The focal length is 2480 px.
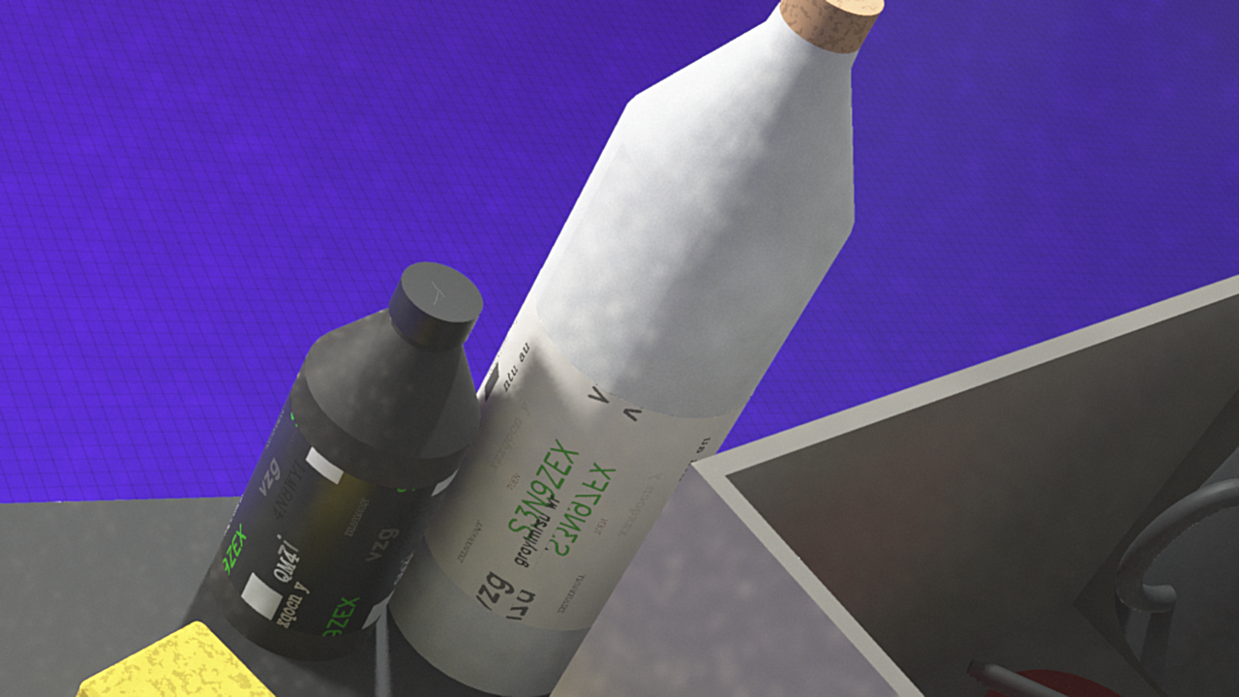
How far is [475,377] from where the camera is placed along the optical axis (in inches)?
82.60

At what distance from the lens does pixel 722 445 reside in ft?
7.114

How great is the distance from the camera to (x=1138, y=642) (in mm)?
937

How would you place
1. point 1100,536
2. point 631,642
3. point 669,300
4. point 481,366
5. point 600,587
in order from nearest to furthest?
point 631,642 < point 669,300 < point 600,587 < point 1100,536 < point 481,366

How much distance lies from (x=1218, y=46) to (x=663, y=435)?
8.213ft

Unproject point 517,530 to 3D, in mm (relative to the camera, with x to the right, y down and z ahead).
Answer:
(-37, 66, 903)

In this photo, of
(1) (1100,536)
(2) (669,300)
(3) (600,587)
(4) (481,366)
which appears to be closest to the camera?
(2) (669,300)

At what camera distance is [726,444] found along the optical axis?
2171mm

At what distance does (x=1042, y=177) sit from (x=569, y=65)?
1.908 feet

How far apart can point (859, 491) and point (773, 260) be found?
0.272 ft

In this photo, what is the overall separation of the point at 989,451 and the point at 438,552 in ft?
0.684

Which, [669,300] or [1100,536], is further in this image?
[1100,536]

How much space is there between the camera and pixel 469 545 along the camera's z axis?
3.011ft

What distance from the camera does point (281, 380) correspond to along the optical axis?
6.540ft

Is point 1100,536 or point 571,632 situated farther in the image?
point 1100,536

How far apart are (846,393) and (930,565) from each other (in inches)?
53.42

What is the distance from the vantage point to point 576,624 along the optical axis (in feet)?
3.065

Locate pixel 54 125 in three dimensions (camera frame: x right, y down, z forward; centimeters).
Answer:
(-48.1, -19.0, 211.4)

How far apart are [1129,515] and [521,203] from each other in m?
1.277

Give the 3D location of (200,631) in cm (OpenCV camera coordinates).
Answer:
(-14.5, 9.8, 85.9)

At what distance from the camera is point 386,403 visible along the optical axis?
2.805 ft

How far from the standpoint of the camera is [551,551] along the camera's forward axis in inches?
35.59
